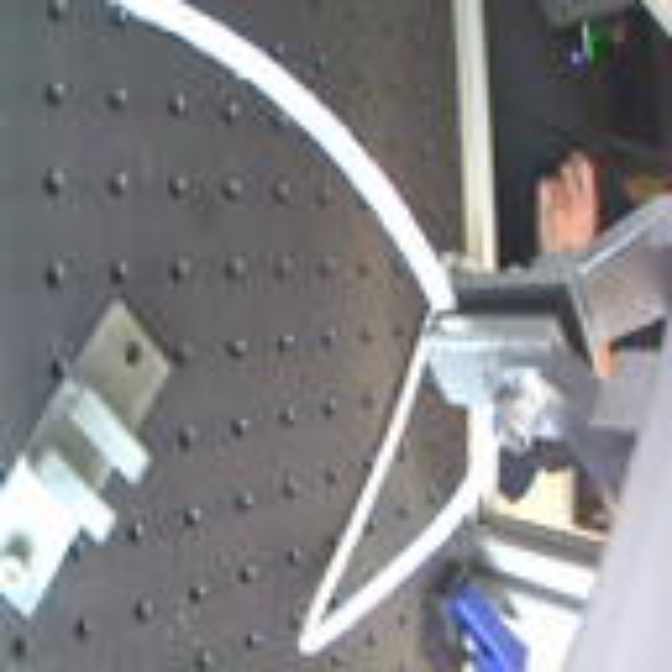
Find the perforated worktop. Give the pixel, then the depth in meters.
Answer:
x=238, y=317, 0.229 meters
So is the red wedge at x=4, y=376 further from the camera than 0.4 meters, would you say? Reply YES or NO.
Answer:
I don't see any red wedge in this image.
Out of the spot at pixel x=322, y=469 and the spot at pixel x=18, y=233, which one is the farther away?
Answer:
I'd go with the spot at pixel x=322, y=469.
Please determine whether the spot at pixel x=212, y=112 is closer to the camera than the bracket at x=81, y=454. Reply YES or NO.
Answer:
NO
What is the distance between the camera and the spot at pixel x=60, y=569?
Answer:
0.180 meters.
